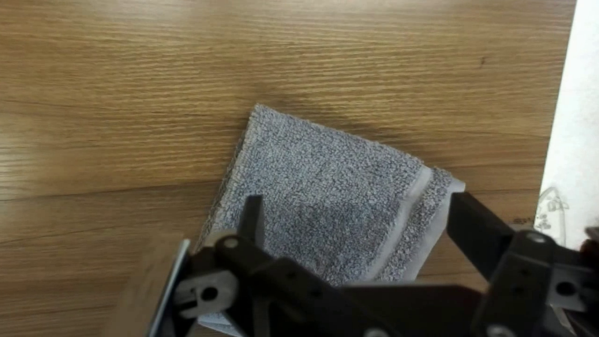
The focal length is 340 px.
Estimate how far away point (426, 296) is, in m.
0.092
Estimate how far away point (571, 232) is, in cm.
31.5
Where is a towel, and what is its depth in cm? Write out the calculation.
Pixel: (356, 198)
Endpoints: (226, 174), (436, 241)
Size in pixels = sqrt((436 - 226)^2 + (241 - 174)^2) = 220 px
Actual size ≈ 16.9 cm
Depth = focal length * actual size / size in pixels = 340 * 16.9 / 220 = 26.1 cm
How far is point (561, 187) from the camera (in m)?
0.302
